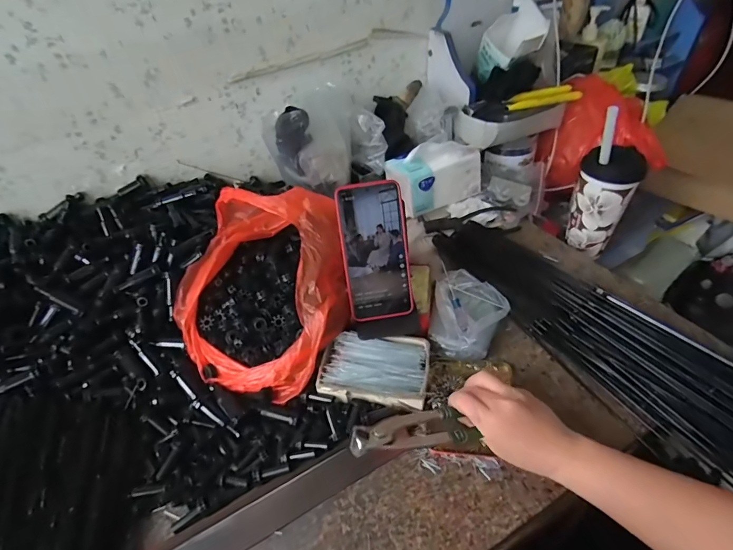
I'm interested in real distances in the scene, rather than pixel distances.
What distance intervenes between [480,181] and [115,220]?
0.599 meters

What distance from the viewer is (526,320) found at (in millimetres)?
557

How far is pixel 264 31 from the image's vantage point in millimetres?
638

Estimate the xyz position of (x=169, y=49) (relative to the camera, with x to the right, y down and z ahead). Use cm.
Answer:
(-28.5, -32.5, 59.1)

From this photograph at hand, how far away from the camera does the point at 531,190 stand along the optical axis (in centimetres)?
72.2

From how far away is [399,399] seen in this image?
0.466 metres

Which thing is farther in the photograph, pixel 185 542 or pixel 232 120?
pixel 232 120

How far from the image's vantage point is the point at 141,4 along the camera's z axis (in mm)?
544

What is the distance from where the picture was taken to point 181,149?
0.676 m

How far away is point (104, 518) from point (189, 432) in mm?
103

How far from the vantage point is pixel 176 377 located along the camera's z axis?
1.608 ft

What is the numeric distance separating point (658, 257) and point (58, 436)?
107.3cm

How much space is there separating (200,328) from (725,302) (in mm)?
1242

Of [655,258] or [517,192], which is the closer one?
[517,192]

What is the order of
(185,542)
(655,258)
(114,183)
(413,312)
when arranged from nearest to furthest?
(185,542) → (413,312) → (114,183) → (655,258)

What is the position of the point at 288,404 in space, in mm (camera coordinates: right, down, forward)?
(-91, 151, 477)

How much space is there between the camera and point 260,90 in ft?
2.239

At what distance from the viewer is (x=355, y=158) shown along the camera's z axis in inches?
28.63

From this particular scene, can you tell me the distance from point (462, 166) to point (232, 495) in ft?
1.900

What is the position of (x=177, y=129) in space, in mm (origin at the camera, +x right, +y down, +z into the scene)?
(-303, -233, 657)

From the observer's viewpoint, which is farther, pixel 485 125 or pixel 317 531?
pixel 485 125

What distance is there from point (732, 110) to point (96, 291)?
1.251m

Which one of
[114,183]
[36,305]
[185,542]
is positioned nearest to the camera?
[185,542]
